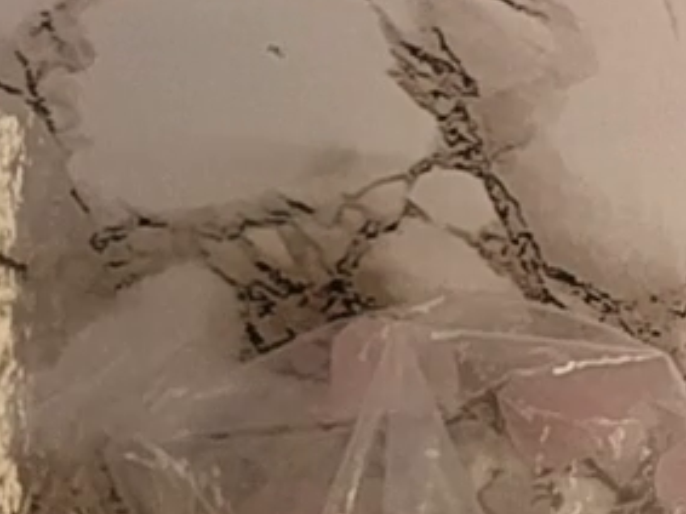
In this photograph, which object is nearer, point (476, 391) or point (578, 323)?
point (476, 391)

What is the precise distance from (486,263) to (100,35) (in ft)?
0.229

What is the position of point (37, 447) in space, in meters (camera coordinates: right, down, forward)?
(-0.035, 0.022, 0.087)

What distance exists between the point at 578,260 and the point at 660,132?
44 millimetres

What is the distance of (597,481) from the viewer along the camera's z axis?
132mm

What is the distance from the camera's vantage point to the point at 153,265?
0.322ft

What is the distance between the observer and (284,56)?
112 mm

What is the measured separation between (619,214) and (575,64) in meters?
0.031

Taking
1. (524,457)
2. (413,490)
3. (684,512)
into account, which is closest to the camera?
(413,490)

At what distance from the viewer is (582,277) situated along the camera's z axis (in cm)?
14.6

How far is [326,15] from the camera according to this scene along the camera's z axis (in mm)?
117

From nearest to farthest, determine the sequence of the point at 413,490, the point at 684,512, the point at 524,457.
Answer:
the point at 413,490 → the point at 524,457 → the point at 684,512

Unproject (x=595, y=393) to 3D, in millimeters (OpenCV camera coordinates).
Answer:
(43, 24, 134)

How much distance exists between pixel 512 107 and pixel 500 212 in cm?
2.0

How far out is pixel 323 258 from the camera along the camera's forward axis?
0.370ft

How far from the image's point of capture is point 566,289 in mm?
142

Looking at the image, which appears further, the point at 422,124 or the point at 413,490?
the point at 422,124

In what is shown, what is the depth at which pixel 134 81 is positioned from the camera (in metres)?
0.099

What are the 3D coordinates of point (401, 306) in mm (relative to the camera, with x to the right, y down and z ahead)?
(9, 7, 120)

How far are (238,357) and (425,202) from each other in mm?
40

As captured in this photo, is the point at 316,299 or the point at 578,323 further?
the point at 578,323

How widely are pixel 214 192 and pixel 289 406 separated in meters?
0.029

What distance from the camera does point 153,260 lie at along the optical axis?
98 mm
